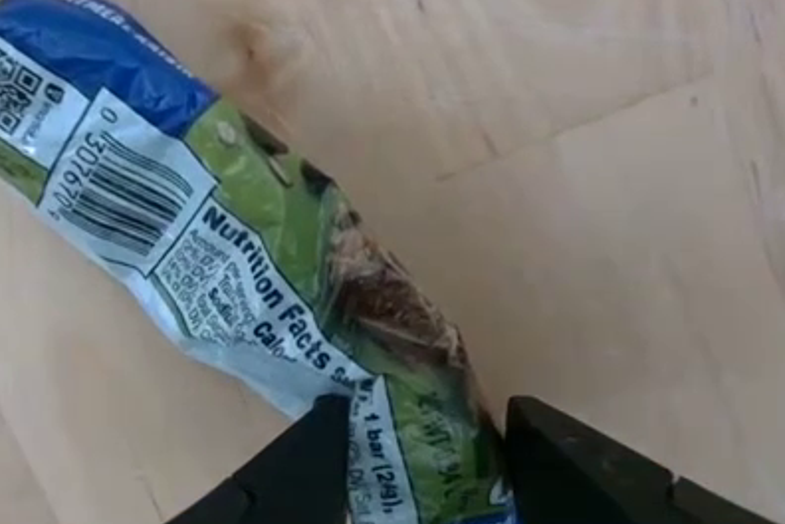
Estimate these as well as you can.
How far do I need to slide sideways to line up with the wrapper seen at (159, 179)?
1.5 inches left
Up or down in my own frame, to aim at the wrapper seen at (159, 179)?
Up
